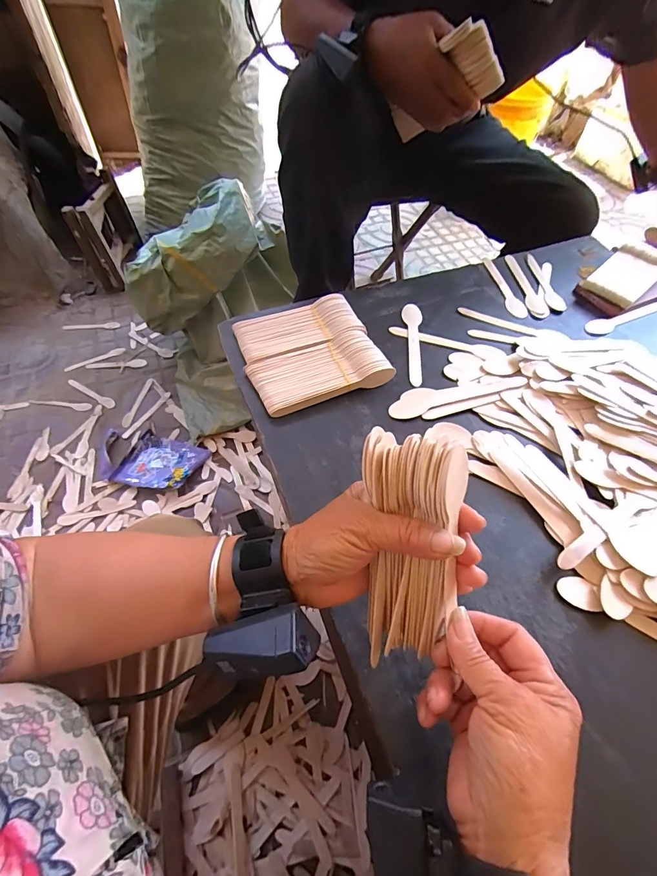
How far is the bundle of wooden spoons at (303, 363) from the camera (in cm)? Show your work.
Opposite edges: (245, 375), (369, 336)
Physical size ≈ 16.4 cm
Size in pixels = √((369 − 245)² + (375 − 336)²) = 130 px
Focal length ≈ 400 px
Distance from the camera = focal length × physical size / size in pixels = 400 × 16.4 / 130 = 50.5 cm
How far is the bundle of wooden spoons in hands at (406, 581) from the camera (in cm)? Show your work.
Opposite edges: (412, 434), (421, 658)
Physical size ≈ 15.4 cm
Size in pixels = √((421 − 412)² + (658 − 434)²) = 224 px
Distance from the camera = focal length × physical size / size in pixels = 400 × 15.4 / 224 = 27.5 cm
